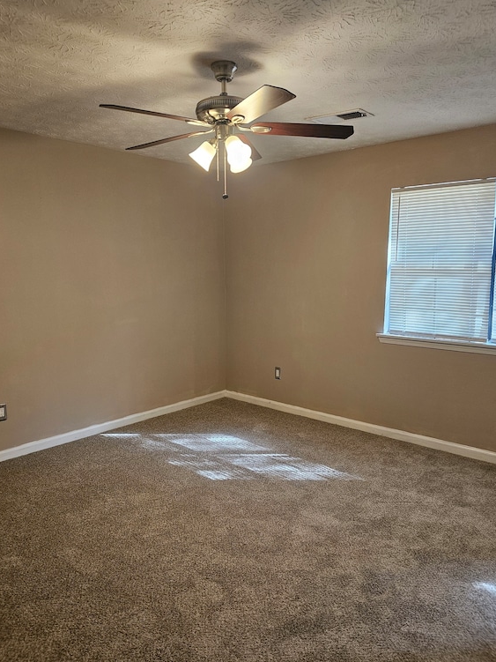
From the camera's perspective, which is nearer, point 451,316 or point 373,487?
point 373,487

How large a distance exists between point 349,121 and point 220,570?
2.99m

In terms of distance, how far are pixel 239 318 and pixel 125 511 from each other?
2.77 m

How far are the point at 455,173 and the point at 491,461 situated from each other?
2.21m

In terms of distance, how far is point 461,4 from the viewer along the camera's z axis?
1936mm

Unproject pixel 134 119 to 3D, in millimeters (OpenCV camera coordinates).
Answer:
(-769, -1427, 3377)

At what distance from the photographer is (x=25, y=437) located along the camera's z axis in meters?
3.92

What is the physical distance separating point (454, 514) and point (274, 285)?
8.99 feet

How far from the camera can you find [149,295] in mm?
4719

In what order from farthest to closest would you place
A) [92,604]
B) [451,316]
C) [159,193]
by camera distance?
[159,193]
[451,316]
[92,604]

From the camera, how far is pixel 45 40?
222 centimetres

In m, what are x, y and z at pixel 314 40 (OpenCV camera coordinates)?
(0.30, -1.29, 2.25)

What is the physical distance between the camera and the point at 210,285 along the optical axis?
5.31 meters

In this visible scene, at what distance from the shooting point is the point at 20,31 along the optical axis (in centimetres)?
213

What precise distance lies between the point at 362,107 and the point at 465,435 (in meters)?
2.57

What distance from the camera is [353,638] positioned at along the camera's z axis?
1971 mm

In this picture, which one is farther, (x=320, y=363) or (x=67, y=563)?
(x=320, y=363)

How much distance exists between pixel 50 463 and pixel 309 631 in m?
2.47

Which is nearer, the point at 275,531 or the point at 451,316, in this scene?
the point at 275,531

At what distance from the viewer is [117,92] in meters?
2.89

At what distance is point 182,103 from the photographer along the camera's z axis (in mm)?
3154

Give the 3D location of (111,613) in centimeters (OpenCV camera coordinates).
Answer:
(-59, 123, 210)

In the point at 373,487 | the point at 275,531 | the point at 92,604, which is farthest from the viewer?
the point at 373,487
